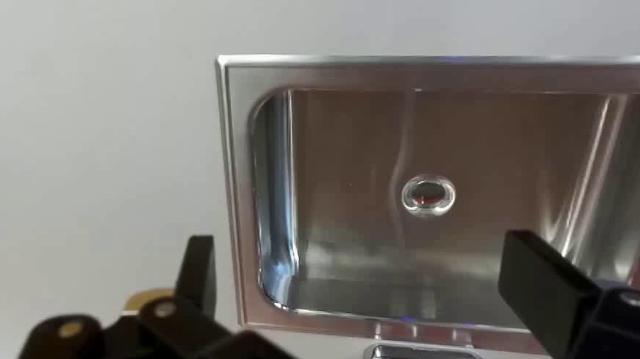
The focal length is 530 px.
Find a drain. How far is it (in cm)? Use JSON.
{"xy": [429, 192], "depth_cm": 69.8}
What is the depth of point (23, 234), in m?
0.720
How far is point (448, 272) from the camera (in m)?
0.734
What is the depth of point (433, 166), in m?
0.677
